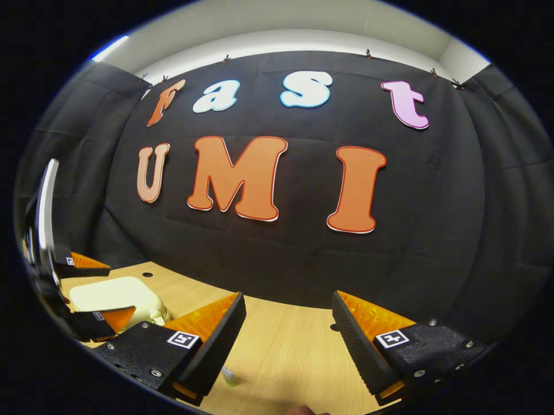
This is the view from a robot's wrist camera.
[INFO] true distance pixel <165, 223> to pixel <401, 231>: 37.0 in
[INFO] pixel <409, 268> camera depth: 20.2 in
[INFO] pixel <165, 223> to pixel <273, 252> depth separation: 4.2 in
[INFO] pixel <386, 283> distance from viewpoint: 21.2 in
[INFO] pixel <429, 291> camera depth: 18.9 in
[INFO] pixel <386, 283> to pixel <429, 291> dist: 9.0 in
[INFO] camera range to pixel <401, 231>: 20.4 in
